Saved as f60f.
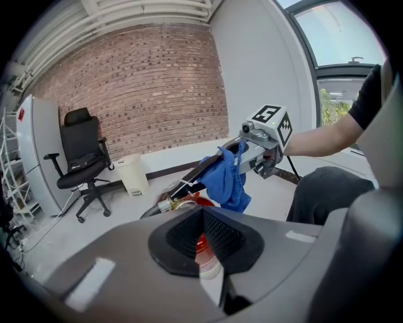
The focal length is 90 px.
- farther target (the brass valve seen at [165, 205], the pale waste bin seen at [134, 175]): the pale waste bin
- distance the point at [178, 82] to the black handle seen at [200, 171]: 55.3 inches
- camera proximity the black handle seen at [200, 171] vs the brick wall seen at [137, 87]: the black handle
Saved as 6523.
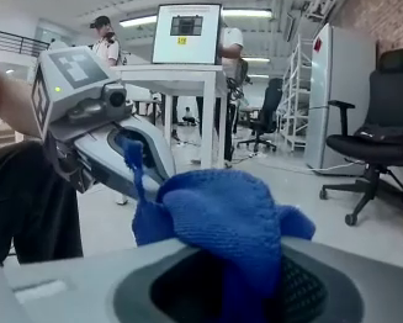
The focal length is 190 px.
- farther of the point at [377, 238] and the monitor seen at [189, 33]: the monitor seen at [189, 33]
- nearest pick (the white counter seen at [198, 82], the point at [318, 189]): the white counter seen at [198, 82]
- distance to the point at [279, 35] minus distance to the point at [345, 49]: 95.5 inches
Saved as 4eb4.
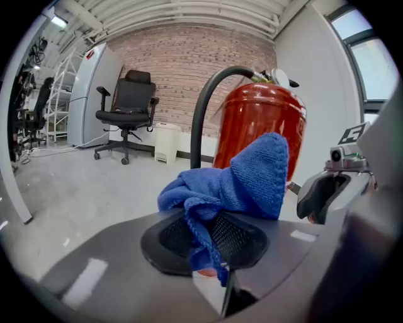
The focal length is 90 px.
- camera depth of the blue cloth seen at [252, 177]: 2.8 inches
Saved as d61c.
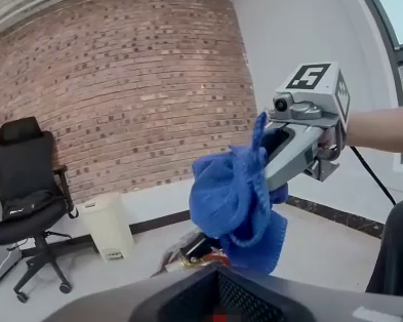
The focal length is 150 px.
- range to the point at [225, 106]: 56.1 inches
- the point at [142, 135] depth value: 49.0 inches
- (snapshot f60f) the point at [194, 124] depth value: 50.3 inches
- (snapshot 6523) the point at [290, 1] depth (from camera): 96.9 inches
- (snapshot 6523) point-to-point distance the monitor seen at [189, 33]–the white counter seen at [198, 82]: 16.6 inches
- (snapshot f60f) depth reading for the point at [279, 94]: 24.8 inches
